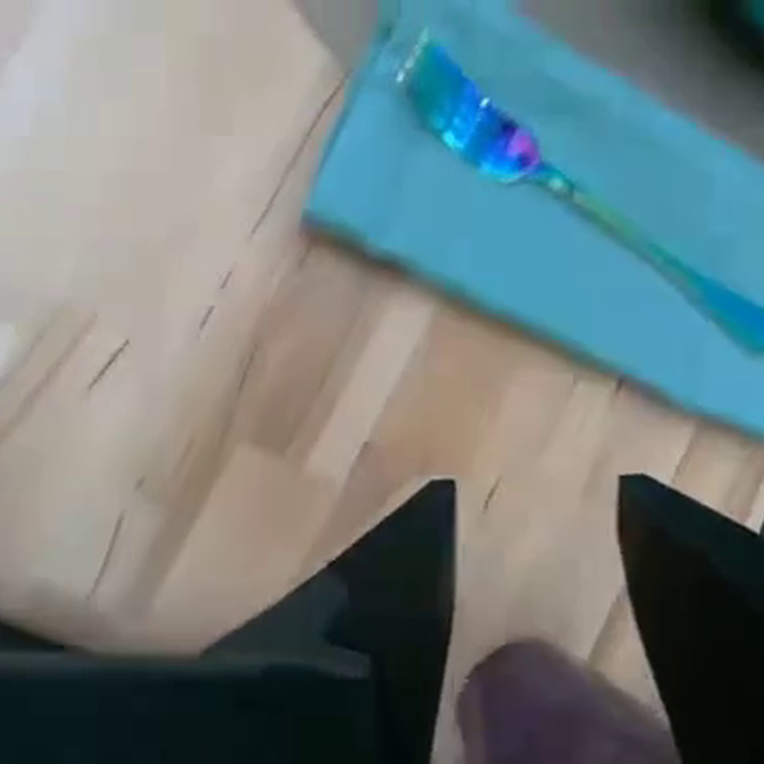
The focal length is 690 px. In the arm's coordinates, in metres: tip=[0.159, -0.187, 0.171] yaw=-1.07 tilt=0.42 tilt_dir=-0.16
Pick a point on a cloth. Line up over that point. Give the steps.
Cloth: pixel (478, 234)
Going straight down, the gripper lands at: (388, 427)
Gap right in the image ≈ 0.035 m
Gap up in the image ≈ 0.078 m
Image right, in the arm's axes = (cos(yaw), sin(yaw)) = (cos(-1.07), sin(-1.07)) = (0.480, -0.877)
Image up, in the arm's axes = (-sin(yaw), cos(yaw)) = (0.877, 0.480)
Move = gap right * image right + gap up * image up = 0.035 * (0.480, -0.877) + 0.078 * (0.877, 0.480) = (0.085, 0.007) m
New position = tip + move = (0.159, -0.187) + (0.085, 0.007) = (0.244, -0.180) m
Distance to move = sqrt(0.085^2 + 0.007^2) = 0.085 m
Lined up already (within 0.02 m)? 0.085 >= 0.02, so no
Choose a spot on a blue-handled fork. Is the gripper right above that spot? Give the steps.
Blue-handled fork: pixel (493, 141)
Going straight down, the gripper lands at: (388, 427)
Gap right in the image ≈ 0.042 m
Gap up in the image ≈ 0.117 m
Image right, in the arm's axes = (cos(yaw), sin(yaw)) = (cos(-1.07), sin(-1.07)) = (0.480, -0.877)
Image up, in the arm's axes = (-sin(yaw), cos(yaw)) = (0.877, 0.480)
Move = gap right * image right + gap up * image up = 0.042 * (0.480, -0.877) + 0.117 * (0.877, 0.480) = (0.123, 0.019) m
New position = tip + move = (0.159, -0.187) + (0.123, 0.019) = (0.282, -0.168) m
Distance to move = sqrt(0.123^2 + 0.019^2) = 0.124 m
Lined up (within 0.02 m)? 0.124 >= 0.02, so no
